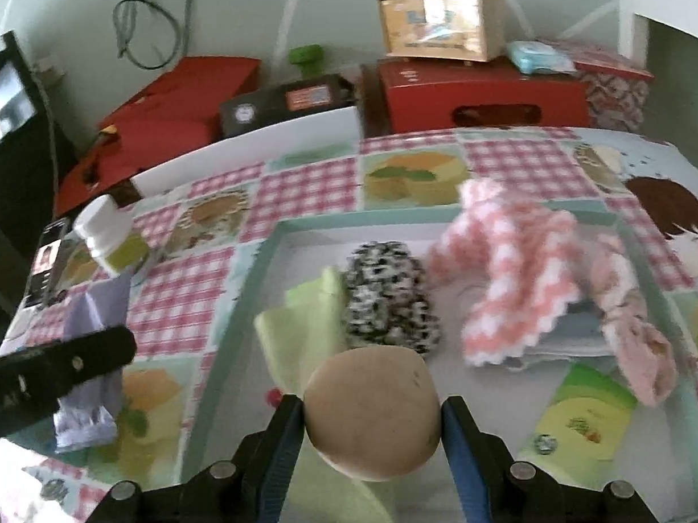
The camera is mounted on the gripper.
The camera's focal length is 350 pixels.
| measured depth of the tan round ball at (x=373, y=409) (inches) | 4.2 |
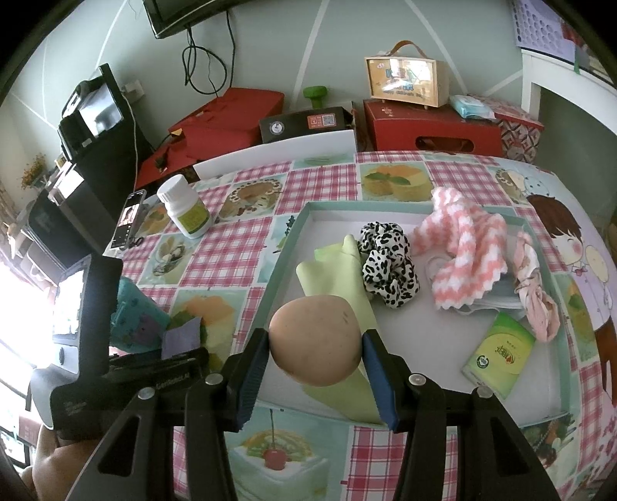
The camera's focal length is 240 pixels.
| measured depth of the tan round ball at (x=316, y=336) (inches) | 4.2 |
